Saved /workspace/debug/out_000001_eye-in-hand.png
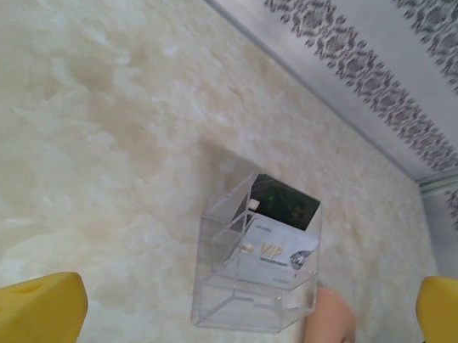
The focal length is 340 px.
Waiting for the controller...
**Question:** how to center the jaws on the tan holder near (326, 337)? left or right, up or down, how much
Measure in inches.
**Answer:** 3.1 inches to the right and 9.1 inches down.

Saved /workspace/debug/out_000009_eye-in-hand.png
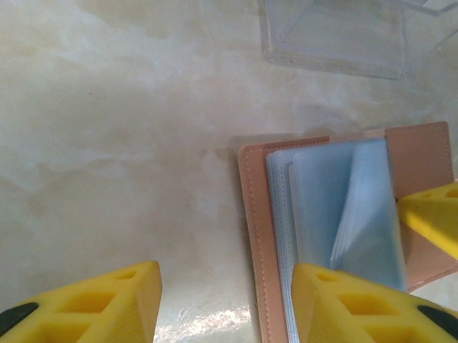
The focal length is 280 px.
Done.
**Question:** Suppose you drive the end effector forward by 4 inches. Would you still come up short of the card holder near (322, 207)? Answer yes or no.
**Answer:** No.

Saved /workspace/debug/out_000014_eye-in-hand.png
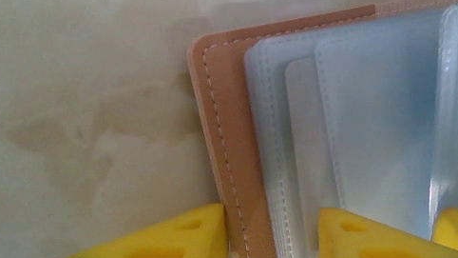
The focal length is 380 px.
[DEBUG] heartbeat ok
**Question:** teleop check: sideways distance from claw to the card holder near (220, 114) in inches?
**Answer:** 0.5 inches to the left.

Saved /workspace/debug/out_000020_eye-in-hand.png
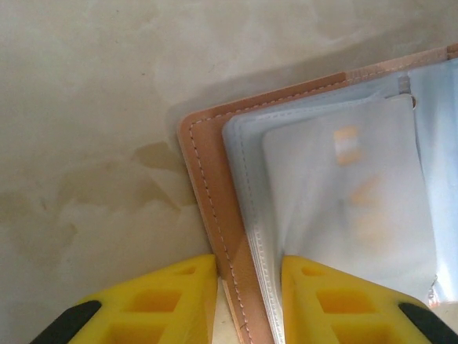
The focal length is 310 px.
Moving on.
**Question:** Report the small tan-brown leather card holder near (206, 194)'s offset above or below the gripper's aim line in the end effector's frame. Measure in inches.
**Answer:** 0.9 inches up.

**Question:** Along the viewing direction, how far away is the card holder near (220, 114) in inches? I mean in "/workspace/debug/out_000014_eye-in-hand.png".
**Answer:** 3.6 inches.

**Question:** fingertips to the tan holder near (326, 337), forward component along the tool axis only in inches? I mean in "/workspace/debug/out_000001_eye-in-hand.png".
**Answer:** 6.4 inches.

